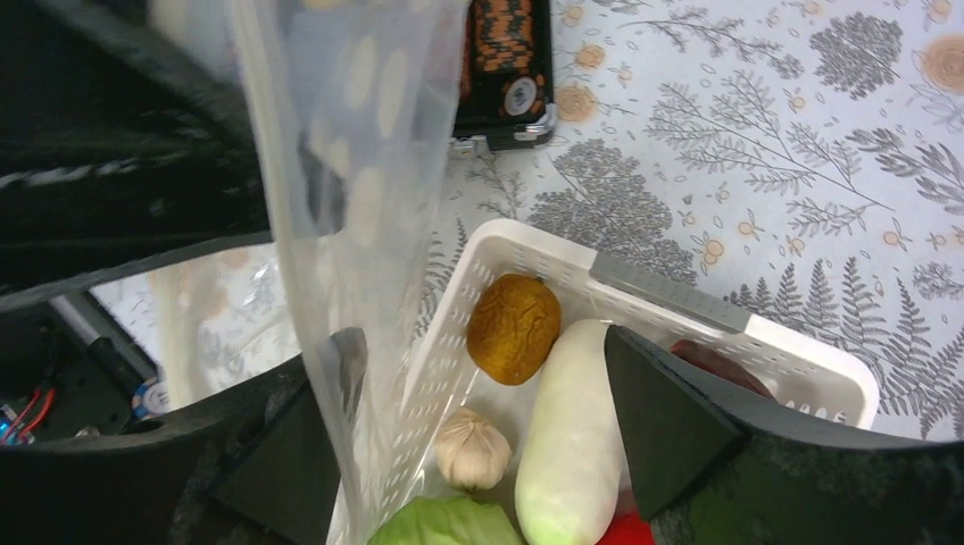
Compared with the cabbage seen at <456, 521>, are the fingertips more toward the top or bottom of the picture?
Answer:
The fingertips are closer to the top edge than the cabbage seen at <456, 521>.
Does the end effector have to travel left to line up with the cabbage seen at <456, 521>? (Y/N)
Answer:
Y
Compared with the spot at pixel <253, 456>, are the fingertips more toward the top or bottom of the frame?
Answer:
The fingertips are closer to the top edge than the spot at pixel <253, 456>.
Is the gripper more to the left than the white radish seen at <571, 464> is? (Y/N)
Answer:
Y
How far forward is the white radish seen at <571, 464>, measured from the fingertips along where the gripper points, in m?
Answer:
I'd say 0.007 m.
